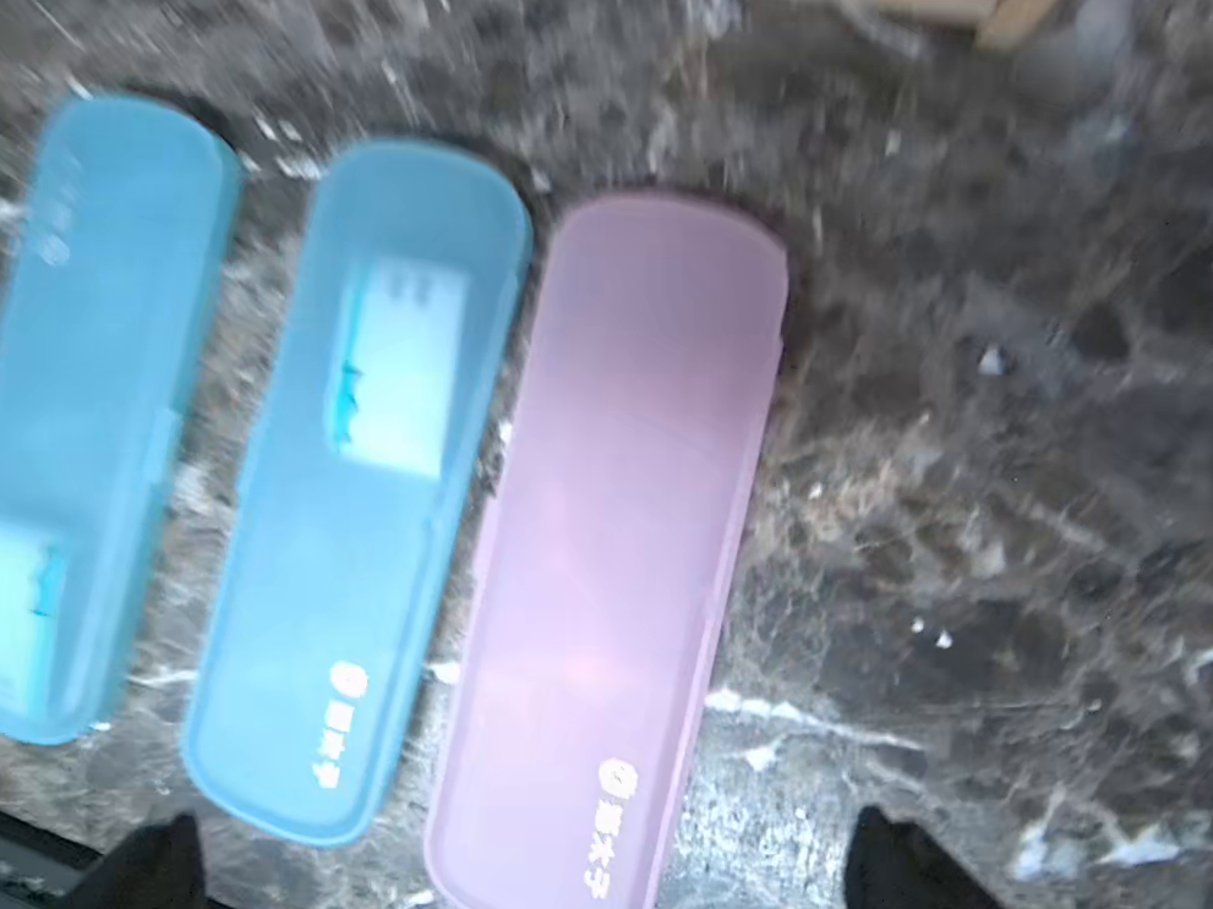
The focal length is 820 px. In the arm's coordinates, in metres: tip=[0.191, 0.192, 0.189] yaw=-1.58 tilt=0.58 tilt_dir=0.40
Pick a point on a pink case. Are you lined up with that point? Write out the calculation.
Pink case: at (604, 570)
Where the gripper would land: (658, 582)
Gap right in the image ≈ -0.017 m
Gap up in the image ≈ 0.003 m
Image right, in the arm's axes = (cos(yaw), sin(yaw)) = (cos(-1.58), sin(-1.58)) = (-0.009, -1.000)
Image up, in the arm's axes = (-sin(yaw), cos(yaw)) = (1.000, -0.009)
Move = gap right × image right + gap up × image up = -0.017 × (-0.009, -1.000) + 0.003 × (1.000, -0.009) = (0.003, 0.017) m
New position = tip + move = (0.191, 0.192) + (0.003, 0.017) = (0.194, 0.209) m
Distance to move = √(0.003² + 0.017²) = 0.017 m
Lined up (within 0.02 m)? 0.017 < 0.02, so yes
